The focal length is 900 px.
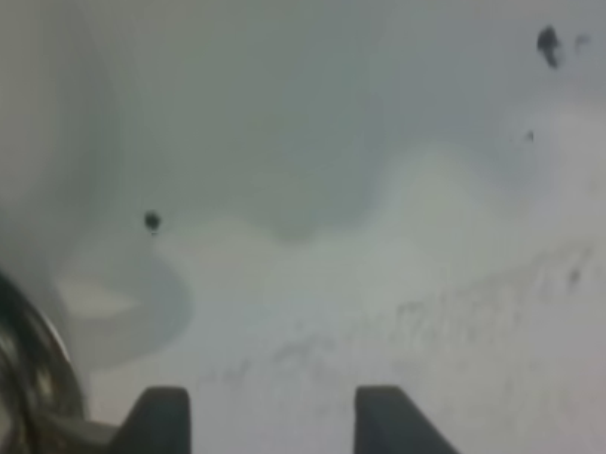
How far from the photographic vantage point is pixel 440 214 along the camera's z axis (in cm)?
17.6

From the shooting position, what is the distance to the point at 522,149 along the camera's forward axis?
0.172 metres

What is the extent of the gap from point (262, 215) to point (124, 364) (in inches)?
1.69

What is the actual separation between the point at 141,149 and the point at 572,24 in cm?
8.2

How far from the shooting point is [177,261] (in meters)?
0.178

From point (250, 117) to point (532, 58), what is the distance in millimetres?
53

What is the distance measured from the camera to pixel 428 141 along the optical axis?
0.561 feet

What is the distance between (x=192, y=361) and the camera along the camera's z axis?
0.185 meters

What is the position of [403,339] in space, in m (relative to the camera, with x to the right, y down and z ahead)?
(0.020, 0.023, 0.184)

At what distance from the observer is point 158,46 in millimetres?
164

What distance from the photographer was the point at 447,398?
189mm

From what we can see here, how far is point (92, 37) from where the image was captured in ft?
0.535

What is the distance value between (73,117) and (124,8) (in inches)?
0.91

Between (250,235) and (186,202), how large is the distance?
1.4 cm

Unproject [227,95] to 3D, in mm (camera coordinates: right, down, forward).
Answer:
(-14, -25, 167)

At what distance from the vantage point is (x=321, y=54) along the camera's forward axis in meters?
0.165

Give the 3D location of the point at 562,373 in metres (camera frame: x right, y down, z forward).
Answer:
(0.052, 0.029, 0.187)
